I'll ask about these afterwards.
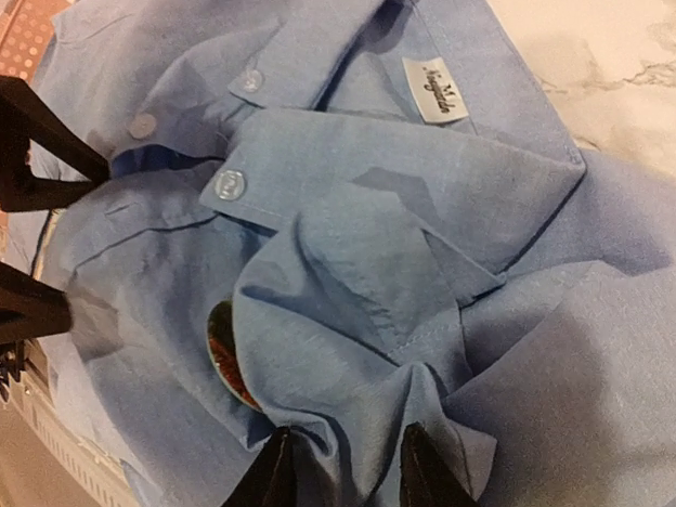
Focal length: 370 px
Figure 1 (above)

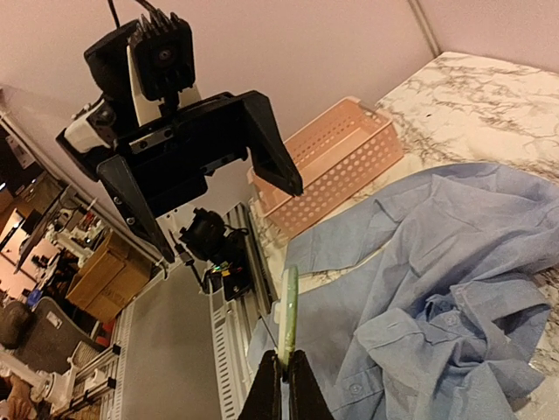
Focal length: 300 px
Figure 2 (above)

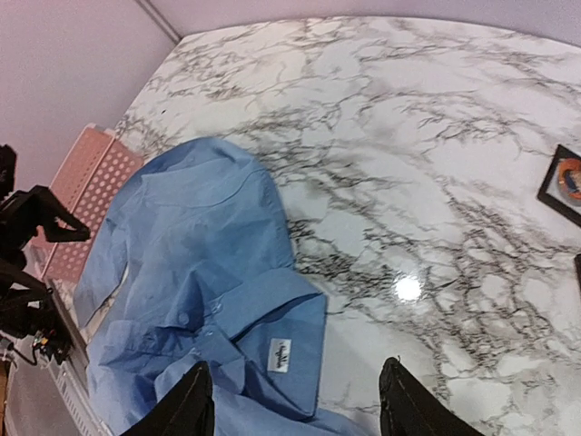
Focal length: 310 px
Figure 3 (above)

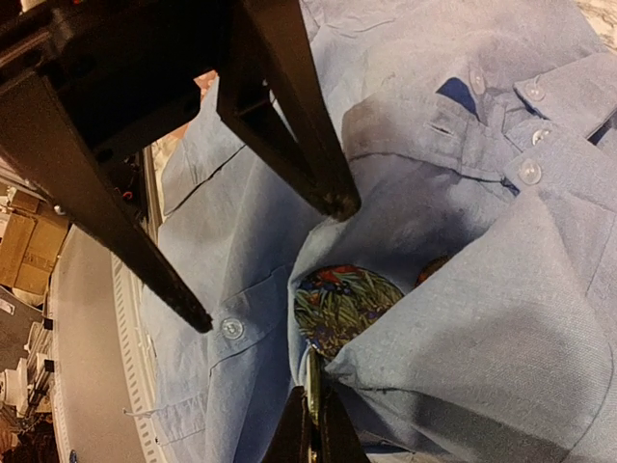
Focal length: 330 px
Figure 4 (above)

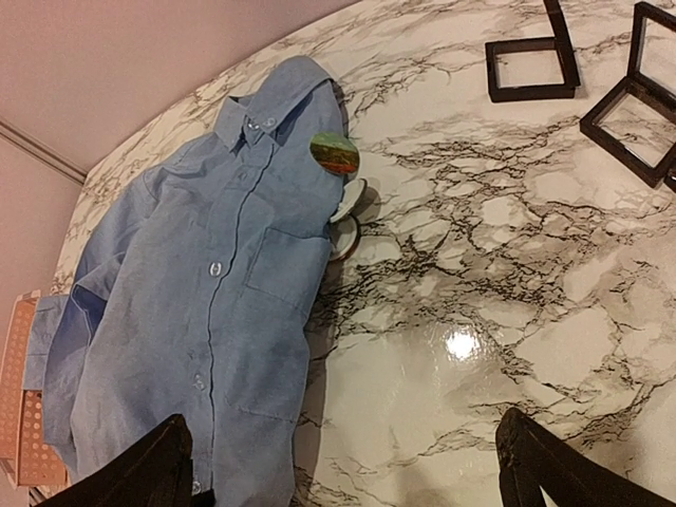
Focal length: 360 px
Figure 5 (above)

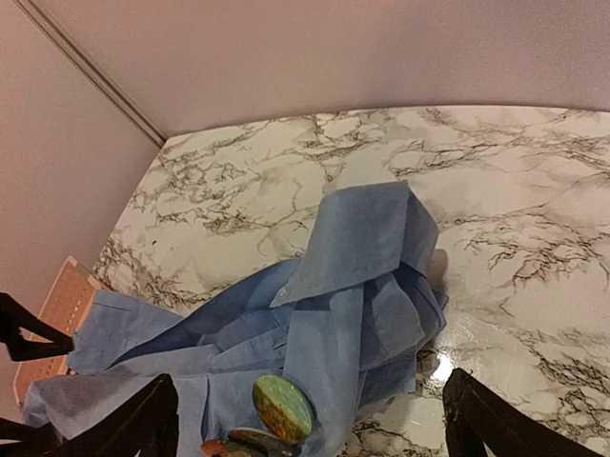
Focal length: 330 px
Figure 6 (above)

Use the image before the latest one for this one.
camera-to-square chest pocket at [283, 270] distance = 235 millimeters
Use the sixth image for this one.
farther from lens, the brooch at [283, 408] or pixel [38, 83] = pixel [38, 83]
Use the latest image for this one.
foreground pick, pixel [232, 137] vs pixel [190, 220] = pixel [190, 220]
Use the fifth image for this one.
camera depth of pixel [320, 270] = 241 millimeters
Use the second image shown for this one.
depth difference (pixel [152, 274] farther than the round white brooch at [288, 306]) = 785 millimeters
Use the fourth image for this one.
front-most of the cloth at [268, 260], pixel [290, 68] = pixel [290, 68]
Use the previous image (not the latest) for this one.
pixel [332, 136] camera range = 289 millimeters
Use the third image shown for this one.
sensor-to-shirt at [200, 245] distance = 341 millimeters
